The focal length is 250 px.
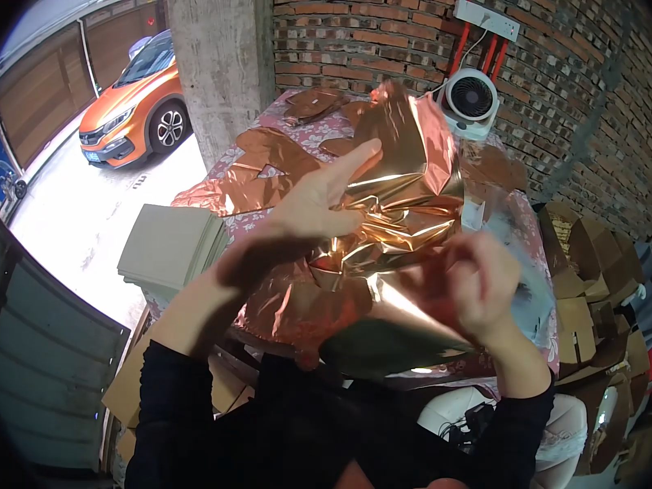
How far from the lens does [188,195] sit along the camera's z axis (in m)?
0.580

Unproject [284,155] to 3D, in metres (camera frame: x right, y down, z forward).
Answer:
(-0.121, -0.251, 0.675)

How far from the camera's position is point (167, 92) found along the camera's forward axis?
6.367ft

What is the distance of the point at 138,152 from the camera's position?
2.045 meters

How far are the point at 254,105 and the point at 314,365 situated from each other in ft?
3.586

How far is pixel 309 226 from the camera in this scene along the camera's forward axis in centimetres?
21.3

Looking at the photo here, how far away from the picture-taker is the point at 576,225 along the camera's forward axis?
3.131ft

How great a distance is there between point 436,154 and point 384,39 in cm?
88.3

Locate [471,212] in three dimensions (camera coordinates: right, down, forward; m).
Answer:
(0.323, -0.070, 0.488)

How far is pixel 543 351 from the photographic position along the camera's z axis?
35.5 centimetres

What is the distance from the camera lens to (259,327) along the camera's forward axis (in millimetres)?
411

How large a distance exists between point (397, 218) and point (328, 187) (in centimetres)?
8.1

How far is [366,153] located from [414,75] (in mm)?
916

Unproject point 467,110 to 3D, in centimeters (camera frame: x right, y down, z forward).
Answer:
(52.4, -50.1, 72.7)

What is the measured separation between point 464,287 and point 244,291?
210 millimetres

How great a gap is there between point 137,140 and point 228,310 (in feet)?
9.270

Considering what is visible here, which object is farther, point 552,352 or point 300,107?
point 300,107

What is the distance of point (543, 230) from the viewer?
0.920 m

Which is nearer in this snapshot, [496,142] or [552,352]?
[552,352]

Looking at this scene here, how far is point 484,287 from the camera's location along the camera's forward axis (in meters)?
0.173
